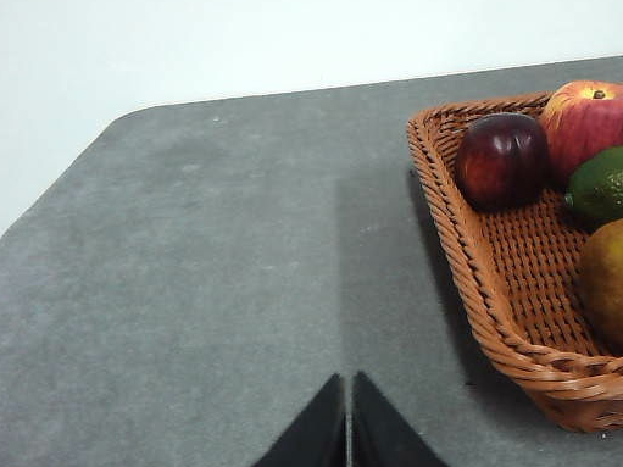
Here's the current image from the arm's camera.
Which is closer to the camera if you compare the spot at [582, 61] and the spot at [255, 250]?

spot at [255, 250]

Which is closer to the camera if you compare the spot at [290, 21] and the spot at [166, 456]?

spot at [166, 456]

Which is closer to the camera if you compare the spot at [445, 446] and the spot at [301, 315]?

spot at [445, 446]

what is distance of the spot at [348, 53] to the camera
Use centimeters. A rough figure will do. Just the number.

69

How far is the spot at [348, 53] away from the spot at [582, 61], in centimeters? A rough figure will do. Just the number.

29

